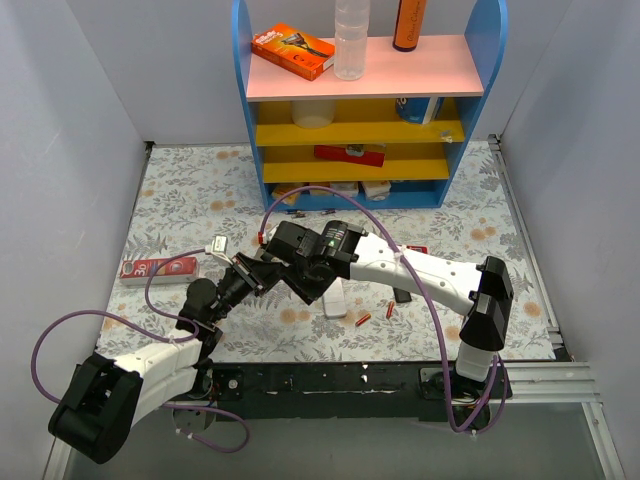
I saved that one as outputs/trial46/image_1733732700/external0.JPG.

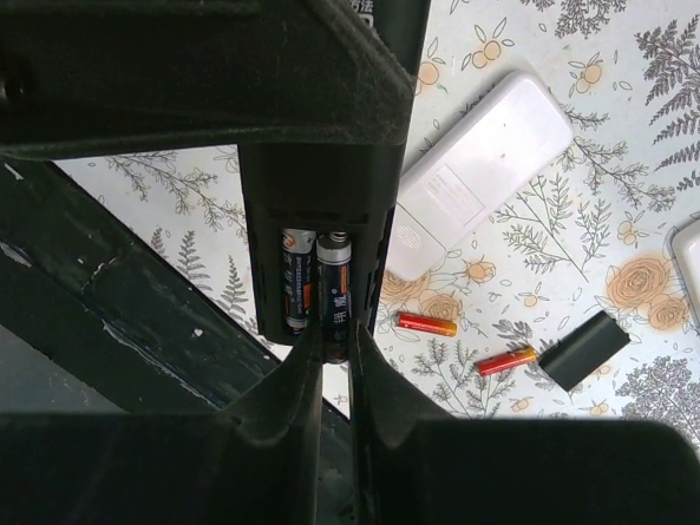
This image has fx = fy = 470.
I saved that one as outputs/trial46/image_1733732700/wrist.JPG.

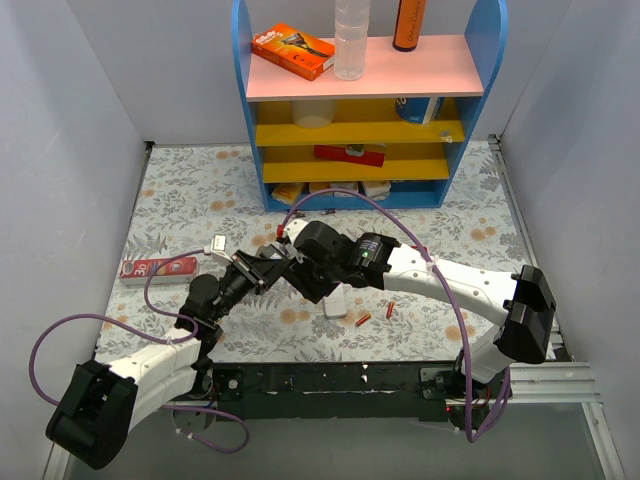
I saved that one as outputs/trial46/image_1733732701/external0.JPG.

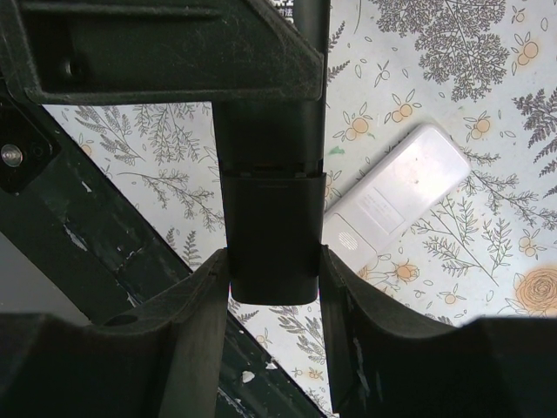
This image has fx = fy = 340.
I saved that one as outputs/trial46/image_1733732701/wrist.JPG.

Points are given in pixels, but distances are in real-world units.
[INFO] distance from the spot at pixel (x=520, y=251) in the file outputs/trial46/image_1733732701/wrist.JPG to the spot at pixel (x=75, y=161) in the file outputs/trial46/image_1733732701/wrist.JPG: 39.6 cm
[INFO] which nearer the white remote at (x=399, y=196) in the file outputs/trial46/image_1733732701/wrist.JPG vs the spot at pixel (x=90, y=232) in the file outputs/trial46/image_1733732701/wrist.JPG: the white remote at (x=399, y=196) in the file outputs/trial46/image_1733732701/wrist.JPG
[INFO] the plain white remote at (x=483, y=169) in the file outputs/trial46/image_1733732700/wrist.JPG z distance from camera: 26.7 cm
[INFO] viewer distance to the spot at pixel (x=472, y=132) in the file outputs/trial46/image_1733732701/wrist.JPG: 26.6 cm
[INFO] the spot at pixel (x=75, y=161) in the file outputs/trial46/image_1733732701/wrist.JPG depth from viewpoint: 30.5 cm
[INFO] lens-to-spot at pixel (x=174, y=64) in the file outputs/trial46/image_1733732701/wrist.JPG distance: 10.0 cm
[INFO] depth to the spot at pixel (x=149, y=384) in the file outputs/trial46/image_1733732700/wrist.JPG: 34.2 cm
